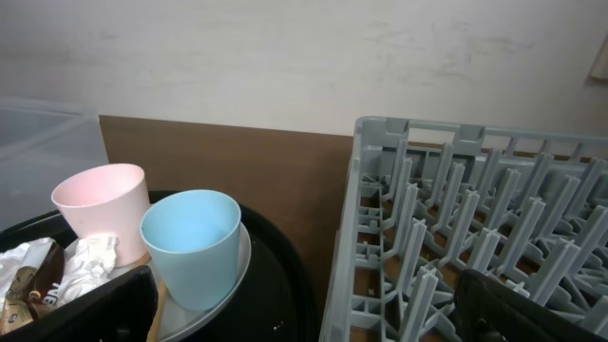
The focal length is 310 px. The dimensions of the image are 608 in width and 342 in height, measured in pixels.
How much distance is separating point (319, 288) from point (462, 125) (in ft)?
0.922

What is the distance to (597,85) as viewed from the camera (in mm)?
506

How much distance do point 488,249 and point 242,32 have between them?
523 mm

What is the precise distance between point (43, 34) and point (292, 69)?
538 millimetres

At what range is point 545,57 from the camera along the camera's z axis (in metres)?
0.499

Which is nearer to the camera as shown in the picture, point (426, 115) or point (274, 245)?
point (274, 245)

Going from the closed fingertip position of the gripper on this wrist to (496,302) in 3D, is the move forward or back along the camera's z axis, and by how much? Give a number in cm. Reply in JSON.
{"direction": "back", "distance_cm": 1.9}

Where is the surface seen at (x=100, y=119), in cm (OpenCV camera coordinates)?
(-45.7, -11.6, 69.5)

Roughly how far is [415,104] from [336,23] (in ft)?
0.670

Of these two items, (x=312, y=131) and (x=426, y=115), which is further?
(x=312, y=131)

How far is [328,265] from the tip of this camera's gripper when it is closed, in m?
0.240

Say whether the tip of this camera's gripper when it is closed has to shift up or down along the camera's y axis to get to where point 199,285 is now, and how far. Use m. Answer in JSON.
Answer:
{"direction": "down", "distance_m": 0.053}

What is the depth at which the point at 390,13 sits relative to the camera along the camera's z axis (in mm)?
511

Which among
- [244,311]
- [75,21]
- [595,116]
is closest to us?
[244,311]

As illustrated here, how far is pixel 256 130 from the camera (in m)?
0.642

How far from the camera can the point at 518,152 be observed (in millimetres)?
436

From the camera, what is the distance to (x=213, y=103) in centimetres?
64.7

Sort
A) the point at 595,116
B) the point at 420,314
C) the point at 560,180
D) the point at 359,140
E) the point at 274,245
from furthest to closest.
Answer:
the point at 595,116 → the point at 560,180 → the point at 359,140 → the point at 274,245 → the point at 420,314

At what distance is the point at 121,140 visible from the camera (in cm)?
60.0

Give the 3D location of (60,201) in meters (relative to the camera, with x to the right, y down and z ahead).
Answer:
(-0.212, 0.028, 0.269)

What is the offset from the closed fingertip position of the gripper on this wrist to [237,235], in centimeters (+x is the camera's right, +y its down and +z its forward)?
(-4.9, 1.6, 14.6)

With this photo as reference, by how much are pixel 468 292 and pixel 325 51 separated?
1.747 feet

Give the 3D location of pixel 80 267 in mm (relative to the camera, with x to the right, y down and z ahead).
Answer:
(-190, 84, 263)

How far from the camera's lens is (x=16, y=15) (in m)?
0.634

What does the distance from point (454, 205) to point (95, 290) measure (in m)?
0.379

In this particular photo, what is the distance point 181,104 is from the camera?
66.1 cm

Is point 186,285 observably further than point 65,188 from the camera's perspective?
No
